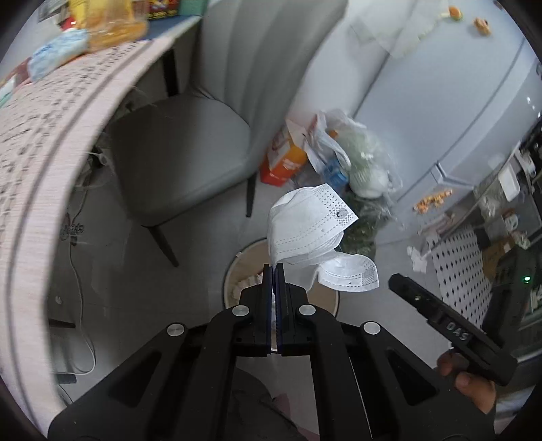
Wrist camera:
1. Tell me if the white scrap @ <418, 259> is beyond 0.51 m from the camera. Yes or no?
yes
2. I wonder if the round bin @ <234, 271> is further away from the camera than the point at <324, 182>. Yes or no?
no
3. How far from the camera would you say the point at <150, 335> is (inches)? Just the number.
23.9
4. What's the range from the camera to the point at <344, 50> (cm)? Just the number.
59.6
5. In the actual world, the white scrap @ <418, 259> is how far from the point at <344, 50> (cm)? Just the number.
122.4
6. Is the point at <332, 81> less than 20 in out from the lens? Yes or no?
no
